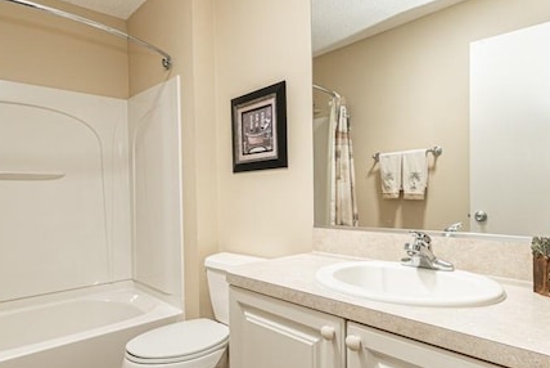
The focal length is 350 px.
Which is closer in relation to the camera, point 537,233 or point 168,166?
point 537,233

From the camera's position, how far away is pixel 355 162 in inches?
59.6

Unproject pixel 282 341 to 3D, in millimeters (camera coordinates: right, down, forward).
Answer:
(16, 461, 1006)

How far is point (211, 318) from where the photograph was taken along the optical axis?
1.98 meters

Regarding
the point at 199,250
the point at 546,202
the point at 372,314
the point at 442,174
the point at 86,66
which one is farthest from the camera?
the point at 86,66

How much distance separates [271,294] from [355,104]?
87 cm

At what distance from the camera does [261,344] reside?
3.50 ft

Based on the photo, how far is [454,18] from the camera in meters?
1.28

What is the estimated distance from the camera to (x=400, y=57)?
1393 millimetres

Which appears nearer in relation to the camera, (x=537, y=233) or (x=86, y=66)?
(x=537, y=233)

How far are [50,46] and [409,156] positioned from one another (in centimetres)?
242

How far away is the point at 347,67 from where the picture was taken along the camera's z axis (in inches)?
60.2

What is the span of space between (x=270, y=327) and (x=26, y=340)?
6.26 feet

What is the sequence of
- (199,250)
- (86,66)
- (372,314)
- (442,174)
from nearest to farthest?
(372,314), (442,174), (199,250), (86,66)

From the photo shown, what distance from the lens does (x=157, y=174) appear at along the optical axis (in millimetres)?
2315

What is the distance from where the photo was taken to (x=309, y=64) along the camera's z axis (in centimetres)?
164

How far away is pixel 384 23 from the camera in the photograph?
4.74 ft

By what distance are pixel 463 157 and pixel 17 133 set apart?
2503 millimetres

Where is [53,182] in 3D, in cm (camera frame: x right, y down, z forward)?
(-157, -1, 229)

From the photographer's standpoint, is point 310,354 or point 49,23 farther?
point 49,23

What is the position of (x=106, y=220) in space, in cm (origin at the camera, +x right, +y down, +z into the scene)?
(-129, 28, 251)

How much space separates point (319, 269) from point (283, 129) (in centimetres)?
76

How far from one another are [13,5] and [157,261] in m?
1.93
